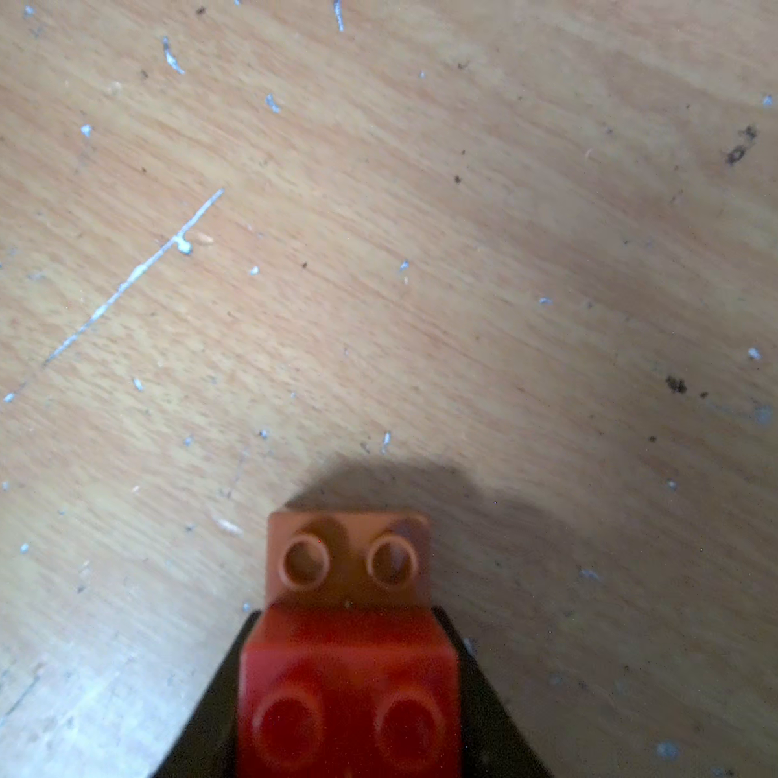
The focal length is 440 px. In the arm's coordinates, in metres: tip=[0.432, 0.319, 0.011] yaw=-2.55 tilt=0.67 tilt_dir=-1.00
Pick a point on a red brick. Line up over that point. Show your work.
Red brick: at (347, 701)
Spot straight below the gripper: (337, 633)
Gap right in the image ~ 0.001 m
Gap up in the image ~ 0.000 m
Image right, in the arm's axes = (cos(yaw), sin(yaw)) = (cos(-2.55), sin(-2.55)) = (-0.830, -0.558)
Image up, in the arm's axes = (-sin(yaw), cos(yaw)) = (0.558, -0.830)
Move = gap right * image right + gap up * image up = 0.001 * (-0.830, -0.558) + 0.000 * (0.558, -0.830) = (-0.001, -0.001) m
Target = tip + move = (0.432, 0.319) + (-0.001, -0.001) = (0.431, 0.318) m
Distance to move = sqrt((-0.001)**2 + (-0.001)**2) = 0.001 m
Already lined up (within 0.02 m)? 0.001 < 0.02, so yes
